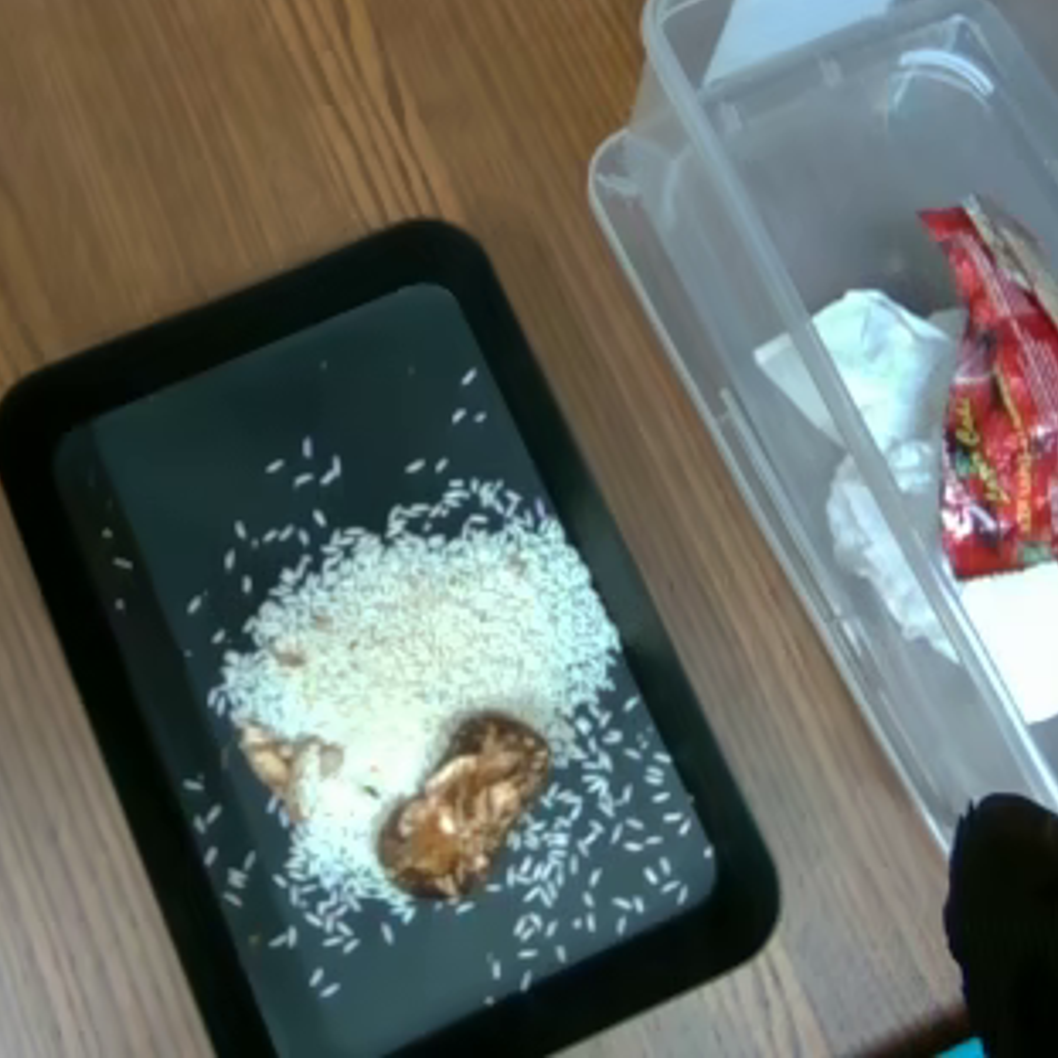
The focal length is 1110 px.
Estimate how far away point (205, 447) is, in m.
0.42
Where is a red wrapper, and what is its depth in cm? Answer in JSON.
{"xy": [1049, 484], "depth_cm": 35.9}
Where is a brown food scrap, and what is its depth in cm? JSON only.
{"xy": [443, 835], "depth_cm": 38.0}
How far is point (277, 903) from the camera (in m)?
0.38
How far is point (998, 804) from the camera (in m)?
0.09
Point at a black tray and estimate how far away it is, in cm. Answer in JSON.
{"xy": [345, 355], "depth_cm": 42.3}
